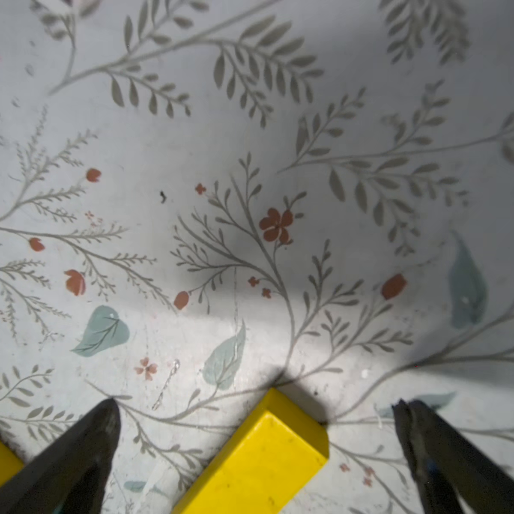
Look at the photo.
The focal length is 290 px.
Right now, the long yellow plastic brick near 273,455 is 2.6 centimeters from the gripper tips.
